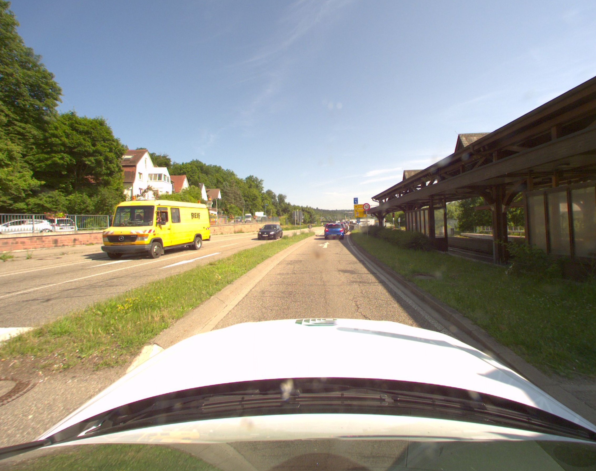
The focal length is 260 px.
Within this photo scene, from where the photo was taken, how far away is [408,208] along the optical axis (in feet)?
54.3

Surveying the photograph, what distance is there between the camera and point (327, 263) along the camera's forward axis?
9.25 meters

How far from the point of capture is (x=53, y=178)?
2862 cm

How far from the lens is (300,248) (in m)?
15.2

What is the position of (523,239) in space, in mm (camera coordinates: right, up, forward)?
(5031, -86, 5420)

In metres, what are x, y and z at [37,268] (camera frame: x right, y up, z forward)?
(-8.82, -1.08, 9.38)

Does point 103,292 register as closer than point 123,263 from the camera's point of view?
Yes

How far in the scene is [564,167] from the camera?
644 centimetres

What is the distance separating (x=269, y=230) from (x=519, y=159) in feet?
64.7

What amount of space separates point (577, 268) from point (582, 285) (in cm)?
150

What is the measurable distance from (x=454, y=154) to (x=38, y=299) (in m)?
14.5

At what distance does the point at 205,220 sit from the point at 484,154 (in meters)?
15.1

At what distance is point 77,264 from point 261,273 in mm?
7573

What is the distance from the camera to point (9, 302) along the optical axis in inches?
211

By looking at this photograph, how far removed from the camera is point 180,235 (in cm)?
1385

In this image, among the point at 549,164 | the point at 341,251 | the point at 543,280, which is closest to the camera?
the point at 543,280

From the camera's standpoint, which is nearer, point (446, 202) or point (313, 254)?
point (313, 254)

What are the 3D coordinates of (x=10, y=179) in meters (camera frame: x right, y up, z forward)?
(-15.34, 3.01, 14.59)

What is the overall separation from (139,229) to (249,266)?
6.74 metres

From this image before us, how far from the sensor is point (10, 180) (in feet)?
47.9

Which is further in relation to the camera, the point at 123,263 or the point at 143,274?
the point at 123,263

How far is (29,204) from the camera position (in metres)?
27.0

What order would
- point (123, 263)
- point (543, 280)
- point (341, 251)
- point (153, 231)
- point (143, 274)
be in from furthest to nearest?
point (341, 251) > point (153, 231) > point (123, 263) > point (143, 274) > point (543, 280)
